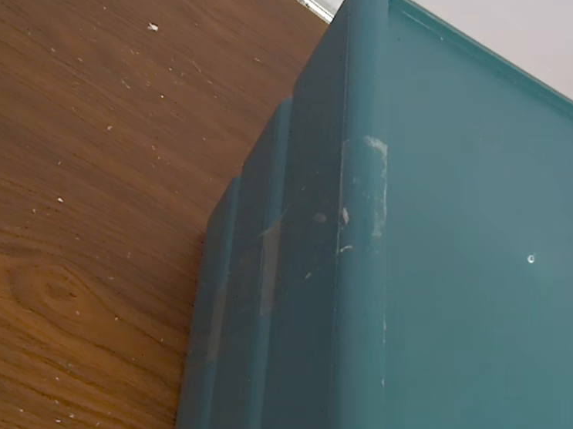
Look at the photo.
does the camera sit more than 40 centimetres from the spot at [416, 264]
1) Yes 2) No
2
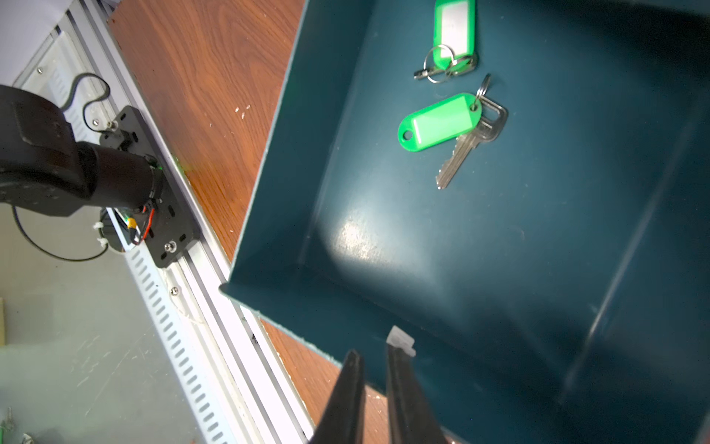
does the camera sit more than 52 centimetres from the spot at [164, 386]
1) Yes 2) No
2
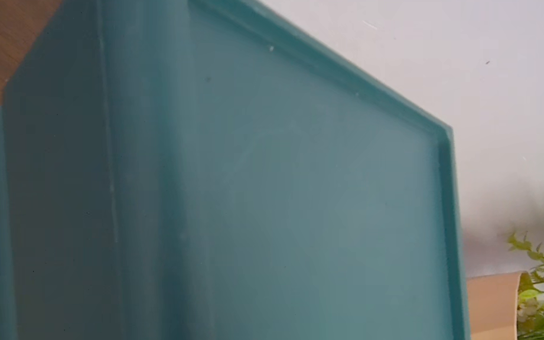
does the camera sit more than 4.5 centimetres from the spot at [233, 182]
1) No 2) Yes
2
